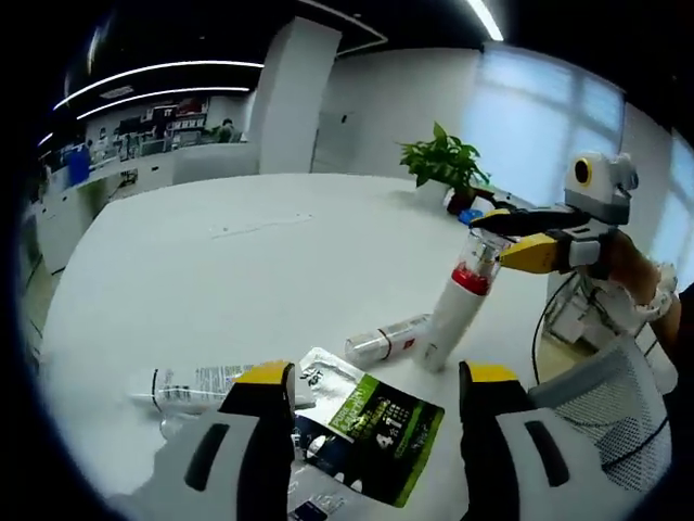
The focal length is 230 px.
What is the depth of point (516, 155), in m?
1.569
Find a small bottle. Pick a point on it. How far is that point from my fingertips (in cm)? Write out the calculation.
Where the fingertips would meet: at (365, 355), depth ≈ 12.4 cm
Small bottle: at (367, 347), depth ≈ 23.1 cm
Ahead = object depth - fingertip depth = 23.1 - 12.4 = 10.7 cm
Right of the fingertips ≈ 0.0 cm
Down from the fingertips ≈ 3.4 cm
Total distance = √(ahead² + right² + down²) = √(10.7² + 0.0² + 3.4²) = 11.2 cm
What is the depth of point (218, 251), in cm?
35.2
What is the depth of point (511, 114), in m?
1.452
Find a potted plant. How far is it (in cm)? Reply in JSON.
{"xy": [441, 163], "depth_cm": 80.5}
